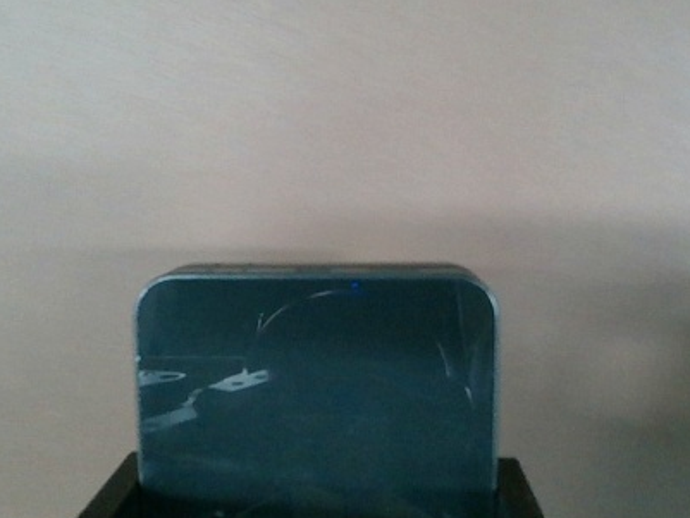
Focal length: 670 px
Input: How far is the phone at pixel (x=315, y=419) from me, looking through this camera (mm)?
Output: 135
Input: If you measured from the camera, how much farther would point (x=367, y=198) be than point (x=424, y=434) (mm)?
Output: 57
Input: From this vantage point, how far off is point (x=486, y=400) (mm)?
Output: 133
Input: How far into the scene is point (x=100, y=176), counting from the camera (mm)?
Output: 193
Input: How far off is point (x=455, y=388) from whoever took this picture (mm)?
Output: 133
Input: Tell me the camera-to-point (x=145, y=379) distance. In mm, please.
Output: 137
